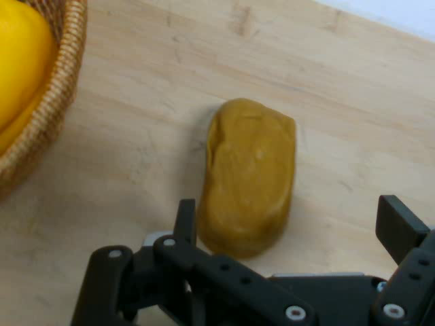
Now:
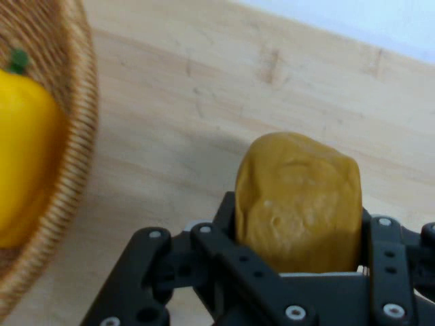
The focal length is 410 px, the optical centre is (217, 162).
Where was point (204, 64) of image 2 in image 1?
[183, 17]
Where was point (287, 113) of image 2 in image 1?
[256, 61]
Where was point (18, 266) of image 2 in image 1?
[12, 149]
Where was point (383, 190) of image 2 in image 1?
[338, 129]
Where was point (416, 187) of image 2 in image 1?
[367, 128]
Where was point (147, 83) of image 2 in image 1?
[130, 31]
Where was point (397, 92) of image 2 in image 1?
[353, 47]
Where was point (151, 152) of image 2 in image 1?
[133, 90]
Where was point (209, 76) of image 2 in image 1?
[186, 27]
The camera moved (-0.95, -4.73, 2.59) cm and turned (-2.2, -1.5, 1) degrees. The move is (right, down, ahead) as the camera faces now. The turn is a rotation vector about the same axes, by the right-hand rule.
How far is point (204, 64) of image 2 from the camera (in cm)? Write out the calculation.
In image 1: (183, 17)
Lens distortion: small
Corrected for the turn = (183, 17) rotated by (2.2, 1.5, -1) degrees = (191, 0)
Disparity in y = 0 - 64 = -64 px
Pixels from centre = 0 - 162 = -162 px
Depth = (focal length * move down - pixels from centre * move ahead) / disparity = (410 * (-4.73) - (-162) * 2.59) / (-64) = (-1939.3 - (-419.58)) / (-64) = -1519.72 / (-64) = 23.7 cm
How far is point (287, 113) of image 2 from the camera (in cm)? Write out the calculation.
In image 1: (256, 61)
Lens distortion: small
Corrected for the turn = (256, 61) rotated by (2.2, 1.5, -1) degrees = (265, 43)
Disparity in y = 43 - 113 = -70 px
Pixels from centre = 43 - 162 = -119 px
Depth = (focal length * move down - pixels from centre * move ahead) / disparity = (410 * (-4.73) - (-119) * 2.59) / (-70) = (-1939.3 - (-308.21)) / (-70) = -1631.09 / (-70) = 23.3 cm
